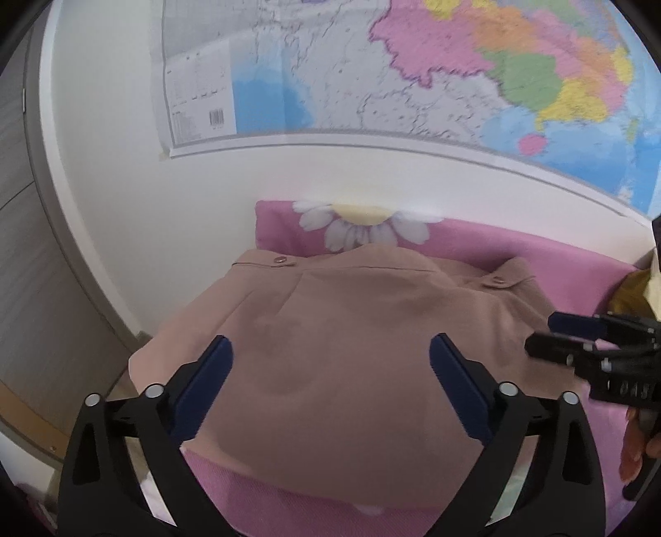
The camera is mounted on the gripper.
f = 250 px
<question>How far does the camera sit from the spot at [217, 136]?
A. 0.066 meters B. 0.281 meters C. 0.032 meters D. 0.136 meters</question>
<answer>B.</answer>
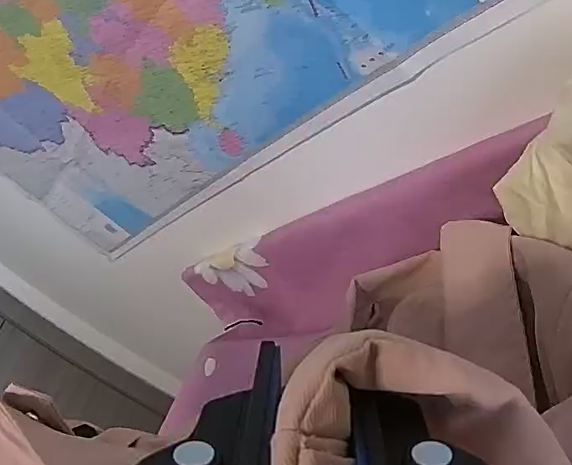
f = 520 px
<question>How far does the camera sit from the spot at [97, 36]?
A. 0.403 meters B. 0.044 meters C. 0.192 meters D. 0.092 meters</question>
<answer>A.</answer>
